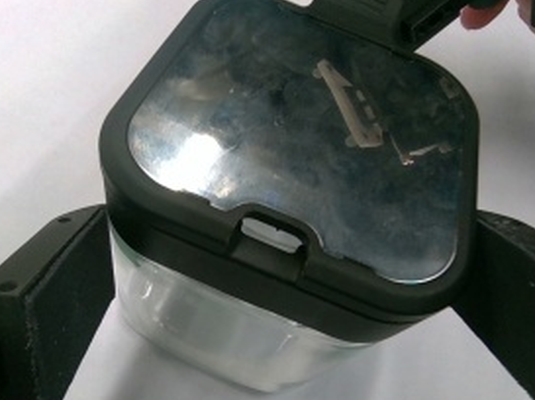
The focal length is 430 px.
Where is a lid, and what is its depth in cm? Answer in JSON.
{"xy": [296, 124], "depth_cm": 9.3}
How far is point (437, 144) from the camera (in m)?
0.099
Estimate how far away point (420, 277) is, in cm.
7.9
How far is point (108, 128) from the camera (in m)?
0.083
